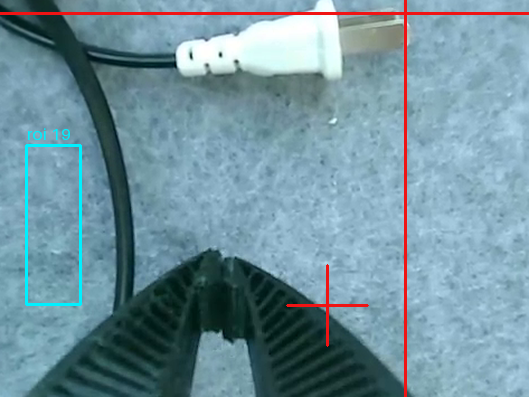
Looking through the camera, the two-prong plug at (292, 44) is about 4.5 in away.
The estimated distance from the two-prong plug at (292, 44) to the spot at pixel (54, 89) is 2.6 in.
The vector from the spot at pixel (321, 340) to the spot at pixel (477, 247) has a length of 2.8 in.
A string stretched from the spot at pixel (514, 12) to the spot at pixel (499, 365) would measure 3.9 in.
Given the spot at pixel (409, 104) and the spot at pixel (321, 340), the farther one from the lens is the spot at pixel (409, 104).
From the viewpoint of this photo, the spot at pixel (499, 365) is 5.9 in away.
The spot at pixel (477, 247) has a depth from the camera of 5.7 in.
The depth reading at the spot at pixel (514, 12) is 5.3 in.
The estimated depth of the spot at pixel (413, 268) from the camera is 5.7 in.
